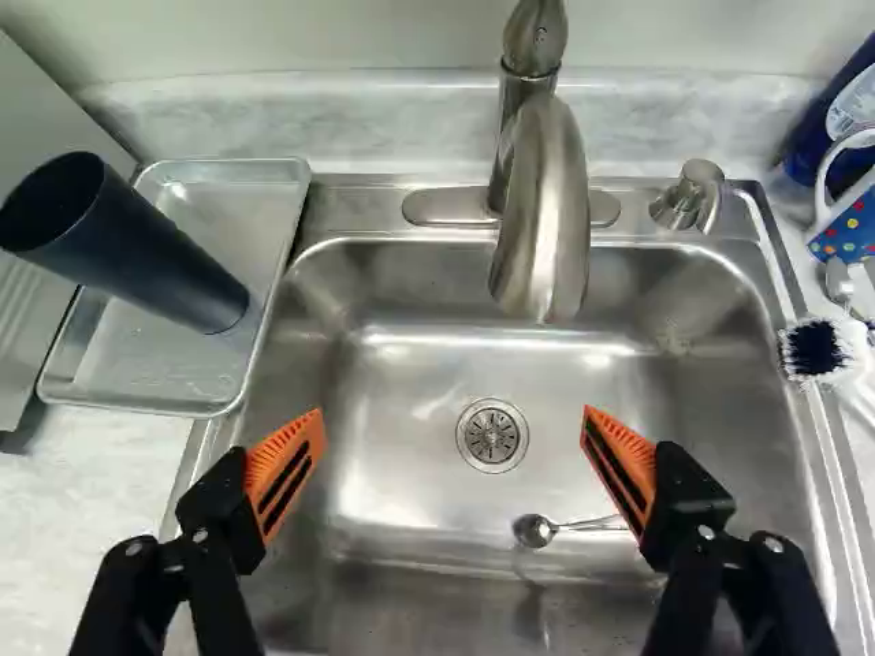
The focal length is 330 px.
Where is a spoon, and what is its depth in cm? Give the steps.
Location: (536, 532)
Edge pixels: (513, 531), (614, 531)
Apparent size = 614 − 513 = 101 px
True size ≈ 14.3 cm
Depth = focal length × true size / apparent size = 330 × 14.3 / 101 = 46.7 cm
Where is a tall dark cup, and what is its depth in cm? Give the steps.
Location: (129, 252)
Edge pixels: (108, 292), (148, 202)
Apparent size = √((148 − 108)² + (292 − 202)²) = 98 px
True size ≈ 7.7 cm
Depth = focal length × true size / apparent size = 330 × 7.7 / 98 = 25.9 cm
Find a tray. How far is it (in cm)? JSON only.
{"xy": [116, 356], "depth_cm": 35.3}
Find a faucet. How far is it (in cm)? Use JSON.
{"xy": [539, 185], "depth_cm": 15.3}
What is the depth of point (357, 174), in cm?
43.2
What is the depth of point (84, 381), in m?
0.344
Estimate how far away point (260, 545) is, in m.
0.122
